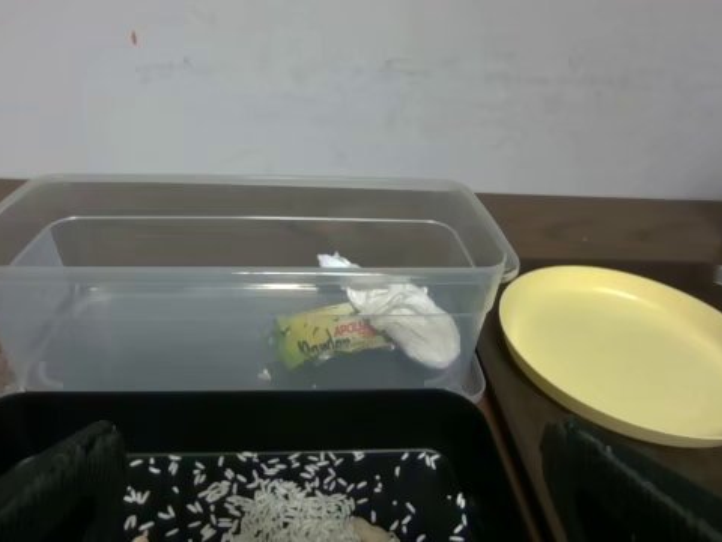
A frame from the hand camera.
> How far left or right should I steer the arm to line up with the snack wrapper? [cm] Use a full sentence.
Centering the tool tip on the snack wrapper calls for a sideways translation of 0.3 centimeters to the left.
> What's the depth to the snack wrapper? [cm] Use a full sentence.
Looking through the camera, the snack wrapper is about 28.7 centimeters away.
